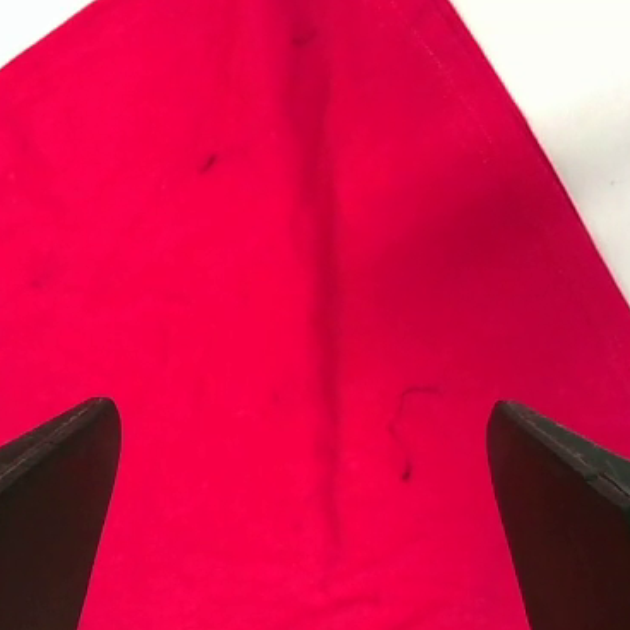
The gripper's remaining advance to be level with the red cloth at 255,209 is 0.180 m.
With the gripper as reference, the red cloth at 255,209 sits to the left.
